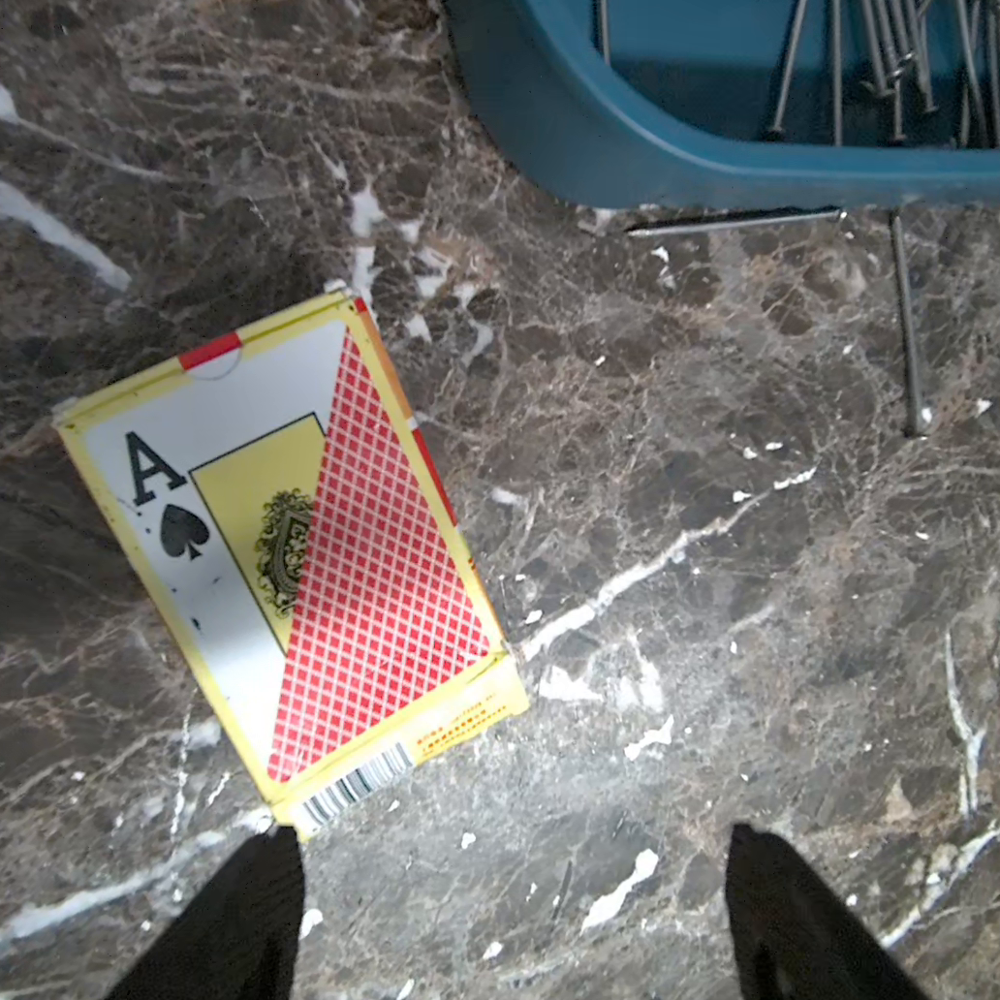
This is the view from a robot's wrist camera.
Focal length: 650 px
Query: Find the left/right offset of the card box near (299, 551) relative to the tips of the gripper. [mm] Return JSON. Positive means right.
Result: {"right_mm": -49}
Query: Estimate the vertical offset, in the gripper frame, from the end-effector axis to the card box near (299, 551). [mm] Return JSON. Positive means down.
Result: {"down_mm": -11}
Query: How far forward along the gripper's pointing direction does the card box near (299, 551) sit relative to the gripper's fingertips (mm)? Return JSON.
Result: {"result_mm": 63}
